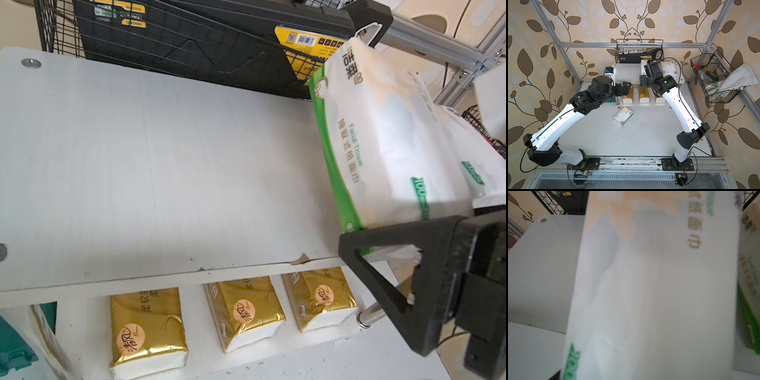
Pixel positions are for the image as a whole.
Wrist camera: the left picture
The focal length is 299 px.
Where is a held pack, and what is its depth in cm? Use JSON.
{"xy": [375, 146], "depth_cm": 18.9}
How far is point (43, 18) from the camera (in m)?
0.23
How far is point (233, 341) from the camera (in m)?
0.40
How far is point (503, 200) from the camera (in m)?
0.28
